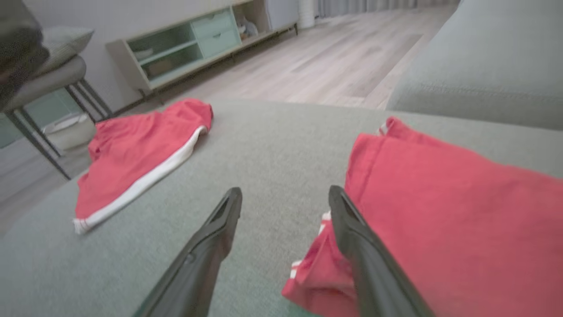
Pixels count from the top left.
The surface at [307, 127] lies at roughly 293 millimetres from the camera.
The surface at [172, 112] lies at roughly 363 millimetres from the camera.
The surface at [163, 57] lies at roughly 1816 millimetres from the camera.
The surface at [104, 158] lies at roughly 328 millimetres from the camera.
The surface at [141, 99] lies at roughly 1892 millimetres from the camera.
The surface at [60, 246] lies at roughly 236 millimetres from the camera.
